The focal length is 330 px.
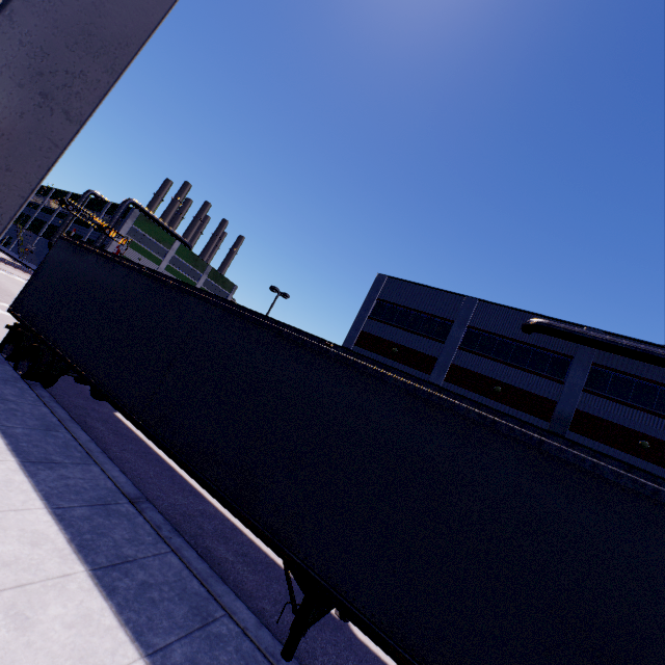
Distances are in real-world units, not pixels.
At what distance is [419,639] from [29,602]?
3877 mm

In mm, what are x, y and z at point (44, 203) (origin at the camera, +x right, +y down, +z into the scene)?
(-57451, -25775, 66250)

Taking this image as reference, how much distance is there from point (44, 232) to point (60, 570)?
3124 inches

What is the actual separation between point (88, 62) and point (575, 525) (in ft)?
15.2

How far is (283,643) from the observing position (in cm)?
453

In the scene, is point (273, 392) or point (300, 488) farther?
point (273, 392)

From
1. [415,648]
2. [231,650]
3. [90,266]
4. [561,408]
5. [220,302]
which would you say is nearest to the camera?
[415,648]

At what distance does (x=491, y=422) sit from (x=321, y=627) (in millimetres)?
4458

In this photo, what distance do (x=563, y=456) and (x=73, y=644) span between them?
200 inches

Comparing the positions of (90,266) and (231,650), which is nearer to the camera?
(231,650)

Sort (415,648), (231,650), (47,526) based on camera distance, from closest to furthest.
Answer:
1. (415,648)
2. (231,650)
3. (47,526)

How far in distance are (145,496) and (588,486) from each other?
701 centimetres

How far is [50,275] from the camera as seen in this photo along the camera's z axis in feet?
31.9

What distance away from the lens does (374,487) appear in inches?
163

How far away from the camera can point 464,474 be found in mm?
3830

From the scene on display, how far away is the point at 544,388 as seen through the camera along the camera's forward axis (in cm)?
2216

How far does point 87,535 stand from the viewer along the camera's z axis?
14.4ft

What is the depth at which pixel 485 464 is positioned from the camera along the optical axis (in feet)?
12.4

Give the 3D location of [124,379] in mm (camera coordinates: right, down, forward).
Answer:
(-4237, 961, 6762)

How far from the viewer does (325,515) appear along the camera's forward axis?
4.26m

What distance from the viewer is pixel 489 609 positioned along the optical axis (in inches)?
131

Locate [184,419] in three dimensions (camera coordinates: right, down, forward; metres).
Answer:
(-2.57, 1.50, 5.76)

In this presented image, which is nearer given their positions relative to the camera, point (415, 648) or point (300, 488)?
point (415, 648)
